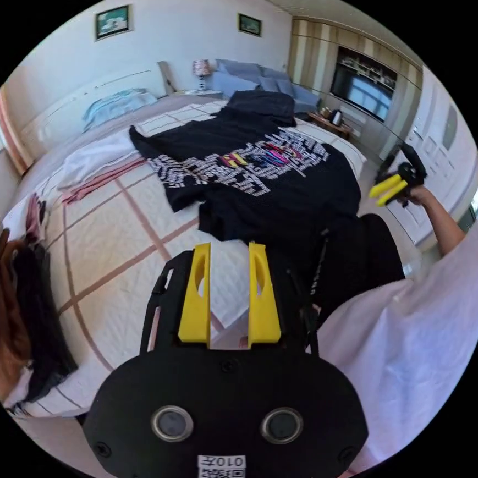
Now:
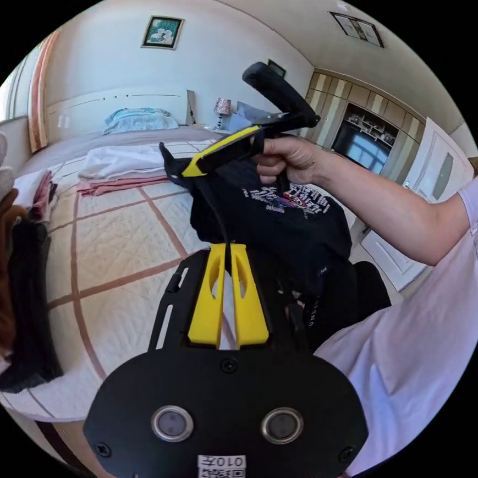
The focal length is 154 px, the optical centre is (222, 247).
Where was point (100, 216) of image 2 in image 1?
[83, 221]
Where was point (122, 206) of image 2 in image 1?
[101, 204]
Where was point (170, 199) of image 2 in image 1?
[143, 184]
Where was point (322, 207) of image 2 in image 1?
[320, 157]
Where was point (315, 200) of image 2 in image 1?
[311, 149]
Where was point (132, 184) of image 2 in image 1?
[108, 178]
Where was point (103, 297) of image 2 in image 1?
[94, 297]
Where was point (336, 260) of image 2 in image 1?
[342, 217]
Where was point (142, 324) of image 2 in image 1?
[127, 315]
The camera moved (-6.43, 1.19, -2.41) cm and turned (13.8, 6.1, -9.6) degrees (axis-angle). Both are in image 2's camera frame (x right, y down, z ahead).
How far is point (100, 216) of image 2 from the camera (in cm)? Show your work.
In image 1: (83, 221)
Lens distortion: too large to triangulate
Estimated depth ~ 25.1 cm
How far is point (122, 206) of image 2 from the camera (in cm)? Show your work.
In image 1: (101, 204)
Lens distortion: too large to triangulate
Estimated depth ~ 28.4 cm
